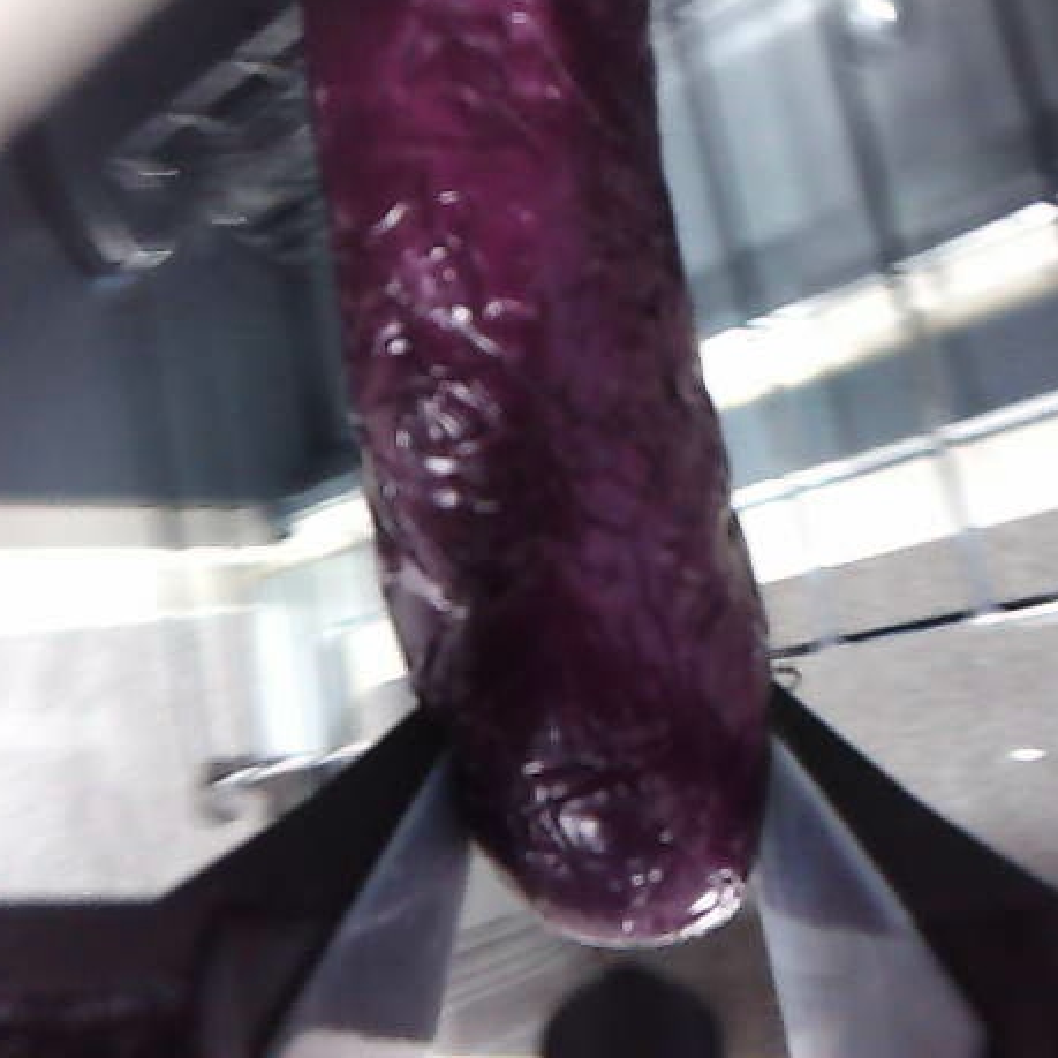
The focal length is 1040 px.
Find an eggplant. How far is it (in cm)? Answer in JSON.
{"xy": [545, 448], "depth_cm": 9.3}
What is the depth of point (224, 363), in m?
0.262
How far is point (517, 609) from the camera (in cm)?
9.6
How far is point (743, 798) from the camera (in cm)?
10.4
